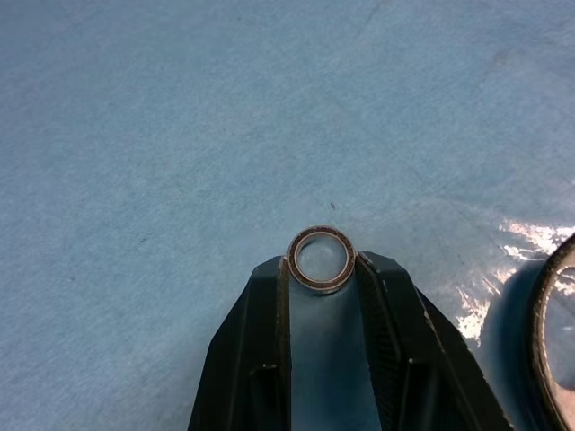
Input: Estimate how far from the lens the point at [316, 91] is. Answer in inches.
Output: 5.6 inches.
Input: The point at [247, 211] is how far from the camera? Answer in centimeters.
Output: 12.1 centimeters.
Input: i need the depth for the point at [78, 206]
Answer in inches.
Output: 5.0 inches.
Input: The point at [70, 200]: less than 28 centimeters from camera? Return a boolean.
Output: True
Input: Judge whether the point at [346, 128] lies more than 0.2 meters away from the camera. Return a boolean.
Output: False
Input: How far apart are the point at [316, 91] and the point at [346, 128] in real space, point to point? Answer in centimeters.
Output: 2.3 centimeters.
